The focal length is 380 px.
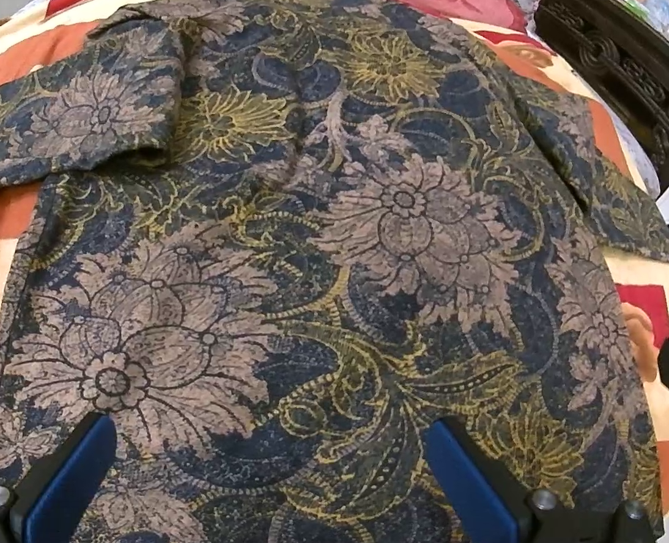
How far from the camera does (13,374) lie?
5.09 inches

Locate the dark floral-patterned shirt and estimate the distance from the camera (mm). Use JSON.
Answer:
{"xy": [316, 272], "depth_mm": 199}

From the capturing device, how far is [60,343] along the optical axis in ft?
0.48

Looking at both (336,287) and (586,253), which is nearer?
(336,287)

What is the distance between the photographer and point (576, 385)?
7.72 inches

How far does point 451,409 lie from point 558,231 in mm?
191

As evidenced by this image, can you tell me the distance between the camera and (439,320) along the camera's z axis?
0.648 feet

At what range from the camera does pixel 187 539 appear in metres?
0.12

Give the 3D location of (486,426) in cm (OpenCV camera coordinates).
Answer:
(8.1, 7.6, 17.0)

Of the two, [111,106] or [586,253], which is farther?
[586,253]

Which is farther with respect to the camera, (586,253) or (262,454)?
(586,253)

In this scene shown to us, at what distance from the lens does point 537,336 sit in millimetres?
210

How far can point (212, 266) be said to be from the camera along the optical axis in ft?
0.62

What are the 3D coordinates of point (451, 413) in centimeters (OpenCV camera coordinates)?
(6.0, 6.8, 17.0)

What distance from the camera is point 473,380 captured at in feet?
0.60

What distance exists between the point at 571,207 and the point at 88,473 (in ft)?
1.18

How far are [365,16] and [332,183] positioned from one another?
0.701ft

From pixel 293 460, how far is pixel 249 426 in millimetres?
25
